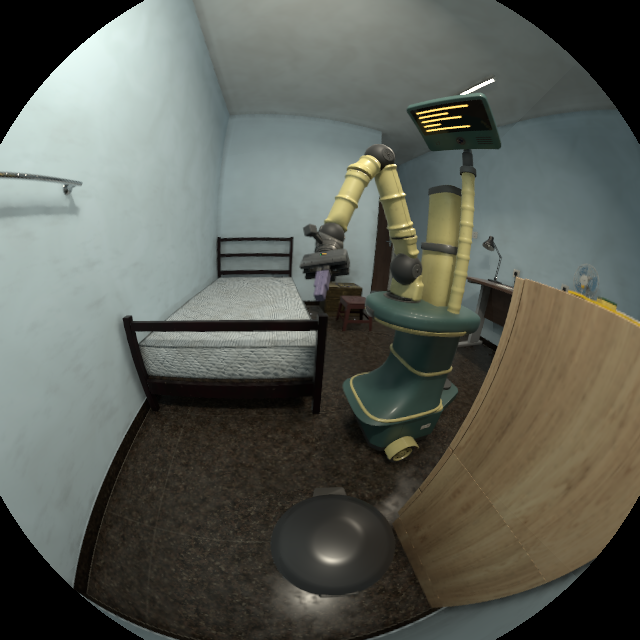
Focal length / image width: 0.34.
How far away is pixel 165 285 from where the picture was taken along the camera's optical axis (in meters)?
1.228

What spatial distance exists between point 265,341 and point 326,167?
252.5cm

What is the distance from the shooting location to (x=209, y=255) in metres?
2.233

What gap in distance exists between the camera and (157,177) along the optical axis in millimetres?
868

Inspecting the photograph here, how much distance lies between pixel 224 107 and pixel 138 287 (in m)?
2.463

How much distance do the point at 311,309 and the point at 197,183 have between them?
2011mm

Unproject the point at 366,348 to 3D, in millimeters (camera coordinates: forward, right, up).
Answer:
(1896, 409, -251)

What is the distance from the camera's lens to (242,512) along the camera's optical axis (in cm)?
54.4

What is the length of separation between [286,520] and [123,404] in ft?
3.101

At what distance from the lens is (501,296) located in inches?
66.45

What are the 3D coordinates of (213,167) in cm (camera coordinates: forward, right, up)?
(184.9, -119.6, 171.2)

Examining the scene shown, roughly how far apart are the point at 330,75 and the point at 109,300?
2577mm

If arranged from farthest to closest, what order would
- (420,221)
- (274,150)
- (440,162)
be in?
(420,221) → (440,162) → (274,150)

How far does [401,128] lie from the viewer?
6.791ft

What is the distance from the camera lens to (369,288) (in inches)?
122.30

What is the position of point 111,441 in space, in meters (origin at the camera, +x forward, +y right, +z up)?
(0.531, -0.896, -0.522)

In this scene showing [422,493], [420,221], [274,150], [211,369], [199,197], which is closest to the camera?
[422,493]

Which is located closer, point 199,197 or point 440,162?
point 199,197

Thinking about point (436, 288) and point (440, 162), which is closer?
point (436, 288)

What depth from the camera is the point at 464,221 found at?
0.529 meters

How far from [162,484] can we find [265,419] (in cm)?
62.5

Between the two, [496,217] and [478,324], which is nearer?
[478,324]

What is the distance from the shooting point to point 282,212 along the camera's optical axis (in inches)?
98.82
